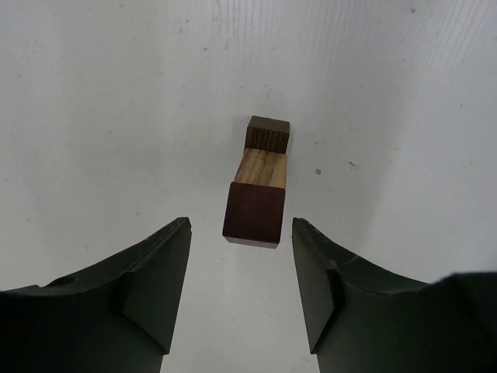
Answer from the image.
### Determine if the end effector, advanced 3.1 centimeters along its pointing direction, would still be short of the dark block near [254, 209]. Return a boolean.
False

